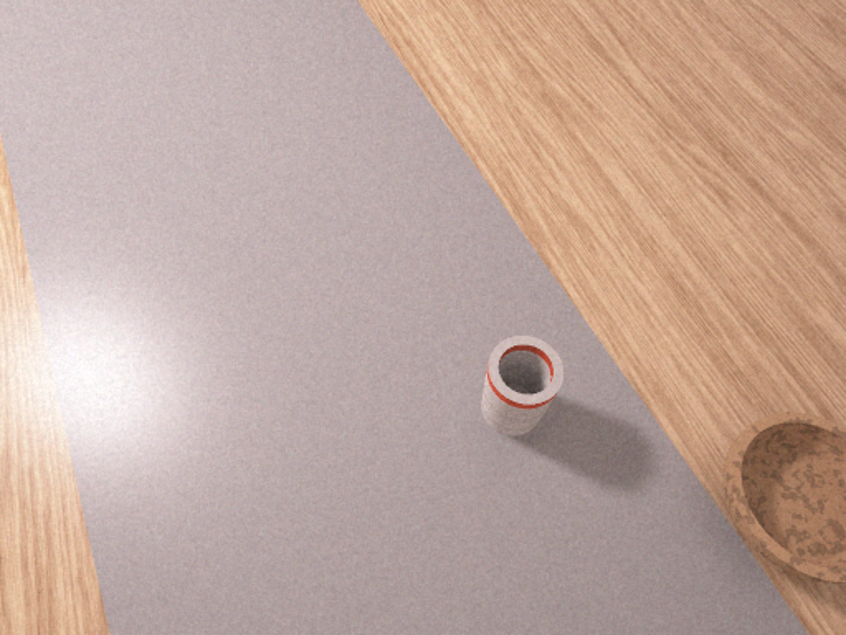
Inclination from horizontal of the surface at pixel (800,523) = 0 degrees
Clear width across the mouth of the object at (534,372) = 2.2 cm
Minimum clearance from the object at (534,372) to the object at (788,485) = 7.5 cm
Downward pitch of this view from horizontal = 60 degrees
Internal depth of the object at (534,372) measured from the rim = 3.6 cm
